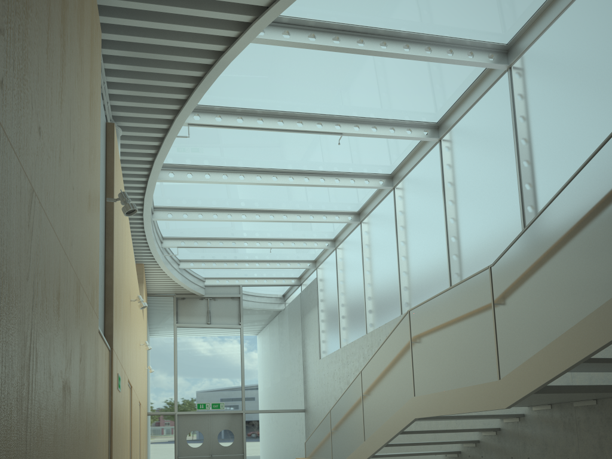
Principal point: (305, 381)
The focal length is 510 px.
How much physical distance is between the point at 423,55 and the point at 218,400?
1087cm

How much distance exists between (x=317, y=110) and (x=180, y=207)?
396 centimetres

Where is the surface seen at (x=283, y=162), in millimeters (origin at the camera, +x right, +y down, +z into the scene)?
(-390, -3819, 8844)

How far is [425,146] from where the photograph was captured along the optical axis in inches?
338

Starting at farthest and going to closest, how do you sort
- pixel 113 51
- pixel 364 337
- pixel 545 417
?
1. pixel 364 337
2. pixel 545 417
3. pixel 113 51

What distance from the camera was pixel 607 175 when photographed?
10.7ft

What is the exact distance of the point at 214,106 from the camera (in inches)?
279

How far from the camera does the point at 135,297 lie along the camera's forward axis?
318 inches

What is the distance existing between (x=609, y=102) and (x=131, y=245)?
5942 millimetres

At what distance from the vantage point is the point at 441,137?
811 centimetres

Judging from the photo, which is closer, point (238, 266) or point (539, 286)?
point (539, 286)

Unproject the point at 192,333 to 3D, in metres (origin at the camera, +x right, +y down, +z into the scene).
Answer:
(-3.41, -1.45, 15.22)

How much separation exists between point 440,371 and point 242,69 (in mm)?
4558

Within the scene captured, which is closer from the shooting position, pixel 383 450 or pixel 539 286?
pixel 539 286

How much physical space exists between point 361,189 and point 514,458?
6.35 metres

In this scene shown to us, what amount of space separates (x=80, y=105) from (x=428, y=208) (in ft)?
22.6

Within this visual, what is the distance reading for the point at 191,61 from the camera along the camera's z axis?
548 centimetres

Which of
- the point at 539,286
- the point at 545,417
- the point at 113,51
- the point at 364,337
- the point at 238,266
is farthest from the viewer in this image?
the point at 238,266

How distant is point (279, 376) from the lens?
1578 cm

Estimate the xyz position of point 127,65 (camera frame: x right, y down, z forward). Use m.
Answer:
(-1.91, -3.38, 5.44)

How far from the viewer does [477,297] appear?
461cm

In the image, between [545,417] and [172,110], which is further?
[172,110]

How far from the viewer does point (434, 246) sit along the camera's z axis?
8.36 metres
